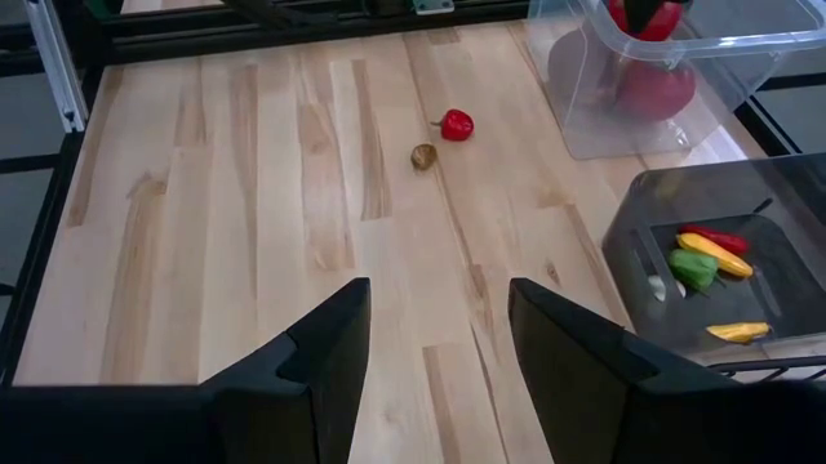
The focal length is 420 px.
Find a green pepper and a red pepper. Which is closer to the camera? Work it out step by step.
Green pepper: at (692, 264), depth ~ 34.8 cm
Red pepper: at (457, 123), depth ~ 43.8 cm
Depths: 34.8 < 43.8
Closer to the camera: green pepper
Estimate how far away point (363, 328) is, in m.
0.089
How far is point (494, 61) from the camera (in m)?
0.523
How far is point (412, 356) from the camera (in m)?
0.336
